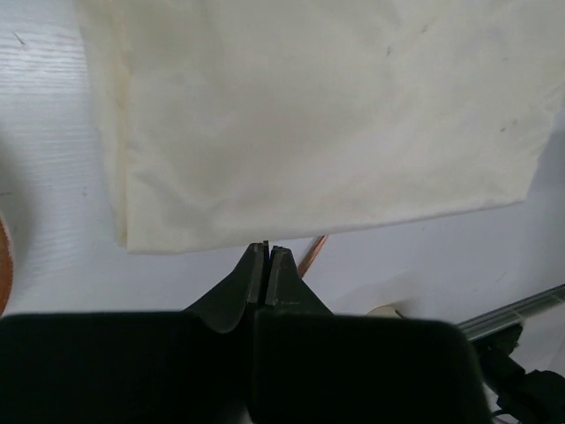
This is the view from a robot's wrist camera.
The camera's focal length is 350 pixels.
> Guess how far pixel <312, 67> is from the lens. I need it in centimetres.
I'd say 26.7 centimetres.
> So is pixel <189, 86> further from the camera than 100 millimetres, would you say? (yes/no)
yes
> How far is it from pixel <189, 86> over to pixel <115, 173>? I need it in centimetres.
Just about 8.0 centimetres.
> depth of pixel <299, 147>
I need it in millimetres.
The depth is 295 millimetres.
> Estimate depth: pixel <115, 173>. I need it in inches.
Maybe 9.5 inches.
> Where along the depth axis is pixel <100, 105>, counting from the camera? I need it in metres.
I'd estimate 0.219 metres.
